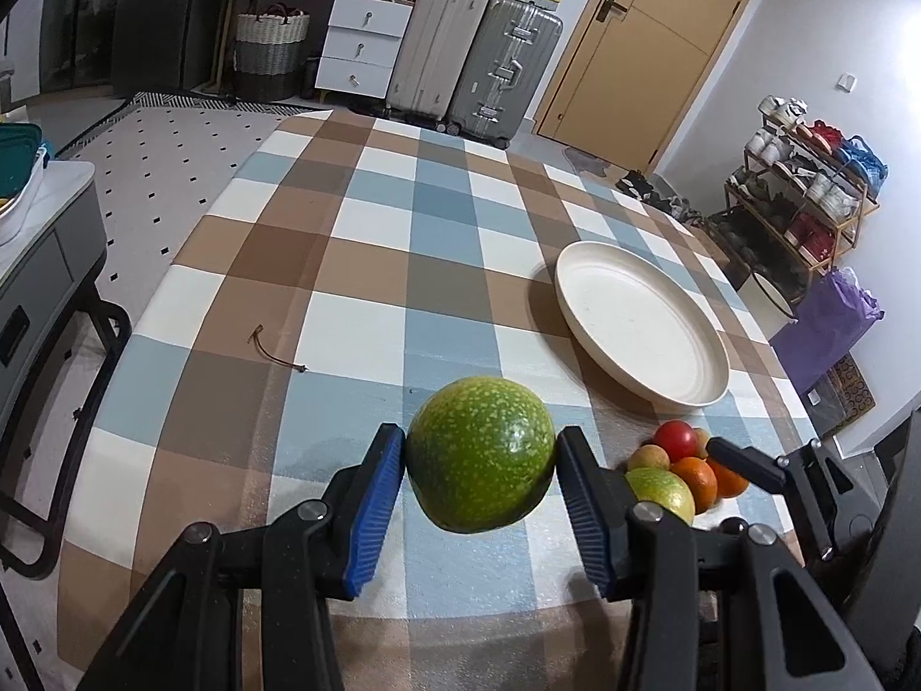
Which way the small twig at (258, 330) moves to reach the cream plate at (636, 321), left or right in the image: right.
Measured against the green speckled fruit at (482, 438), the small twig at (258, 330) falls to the left in the image.
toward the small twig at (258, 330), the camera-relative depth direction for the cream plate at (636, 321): closer
